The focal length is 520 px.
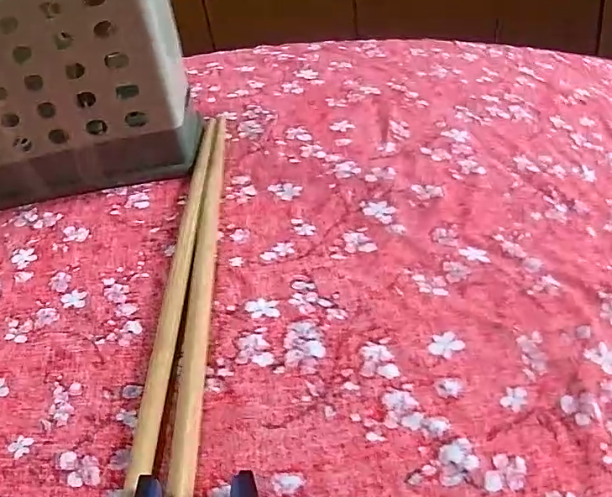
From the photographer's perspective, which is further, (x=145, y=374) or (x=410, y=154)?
(x=410, y=154)

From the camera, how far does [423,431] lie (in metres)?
0.130

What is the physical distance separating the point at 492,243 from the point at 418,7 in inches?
51.24

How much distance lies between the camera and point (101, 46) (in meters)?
0.178

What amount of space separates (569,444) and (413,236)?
91 millimetres

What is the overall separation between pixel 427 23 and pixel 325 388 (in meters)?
1.398

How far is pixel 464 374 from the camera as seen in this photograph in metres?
0.143

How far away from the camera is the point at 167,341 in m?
0.151

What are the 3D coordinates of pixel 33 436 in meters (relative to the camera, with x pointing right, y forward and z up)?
(-0.080, 0.130, -0.054)

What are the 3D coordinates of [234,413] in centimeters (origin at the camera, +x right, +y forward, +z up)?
(-1.9, 13.6, -4.5)

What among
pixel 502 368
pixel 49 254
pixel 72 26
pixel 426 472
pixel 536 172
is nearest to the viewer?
pixel 426 472

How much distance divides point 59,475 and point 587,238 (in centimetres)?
20.6

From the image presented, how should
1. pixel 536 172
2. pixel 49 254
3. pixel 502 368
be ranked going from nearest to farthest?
1. pixel 502 368
2. pixel 49 254
3. pixel 536 172

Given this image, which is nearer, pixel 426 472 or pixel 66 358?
pixel 426 472

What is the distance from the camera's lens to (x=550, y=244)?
0.605 feet

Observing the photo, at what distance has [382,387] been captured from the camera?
0.462 feet

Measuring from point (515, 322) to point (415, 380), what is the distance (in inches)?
1.63

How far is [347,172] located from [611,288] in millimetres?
115

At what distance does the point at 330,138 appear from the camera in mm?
239

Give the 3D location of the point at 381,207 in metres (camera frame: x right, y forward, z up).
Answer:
(0.029, 0.200, 0.016)

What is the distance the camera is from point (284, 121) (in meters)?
0.253

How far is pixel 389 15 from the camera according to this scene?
1.291 m

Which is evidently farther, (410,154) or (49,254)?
(410,154)
